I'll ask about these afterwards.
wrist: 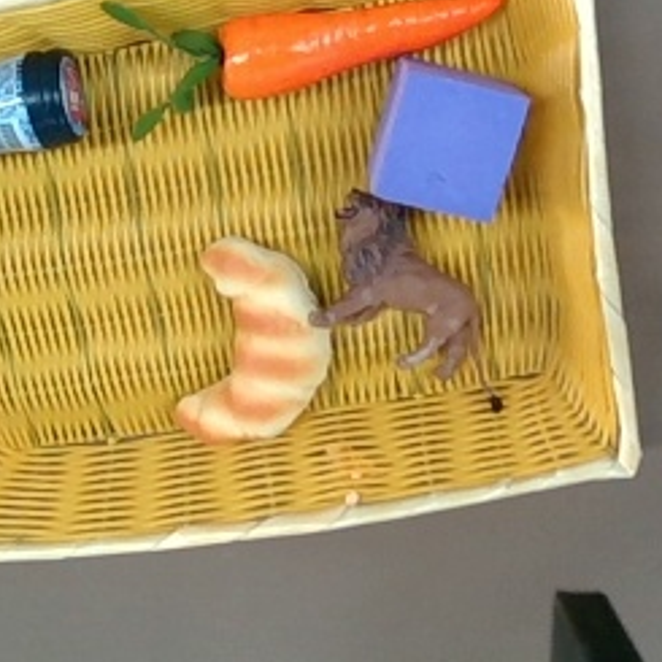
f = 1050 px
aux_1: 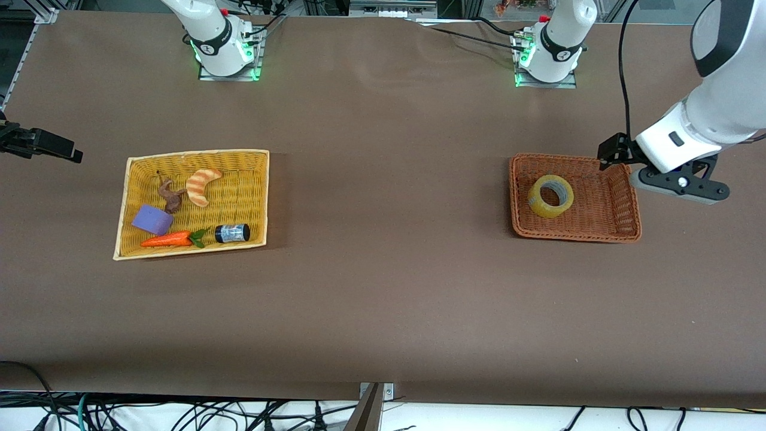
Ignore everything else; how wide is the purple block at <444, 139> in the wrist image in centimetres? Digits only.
6.4
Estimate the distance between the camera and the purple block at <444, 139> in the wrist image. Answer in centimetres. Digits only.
48.7
